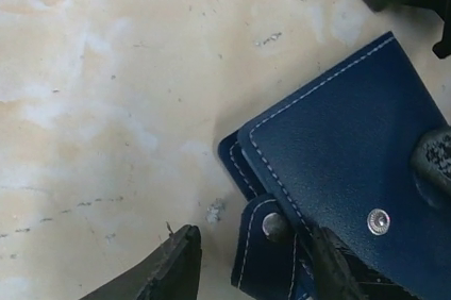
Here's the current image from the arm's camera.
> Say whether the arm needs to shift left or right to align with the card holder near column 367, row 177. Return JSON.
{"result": "right"}
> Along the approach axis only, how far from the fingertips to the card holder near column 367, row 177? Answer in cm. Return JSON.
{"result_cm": 1.6}
